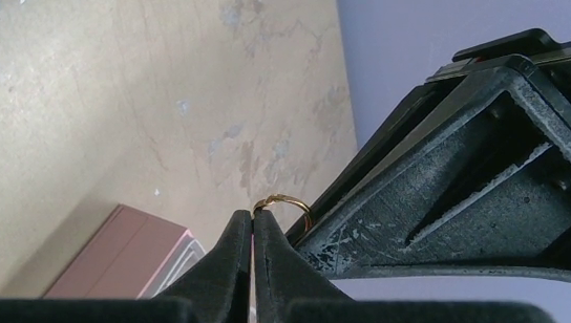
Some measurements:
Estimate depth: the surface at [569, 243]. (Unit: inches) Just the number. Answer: 5.7
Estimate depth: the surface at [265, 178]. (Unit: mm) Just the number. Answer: 597
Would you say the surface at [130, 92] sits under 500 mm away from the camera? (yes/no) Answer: Yes.
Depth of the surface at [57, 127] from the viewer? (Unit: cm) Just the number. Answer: 31.9
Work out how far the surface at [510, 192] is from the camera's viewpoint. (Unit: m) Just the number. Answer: 0.141
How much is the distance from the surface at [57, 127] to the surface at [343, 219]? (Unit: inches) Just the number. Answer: 10.2
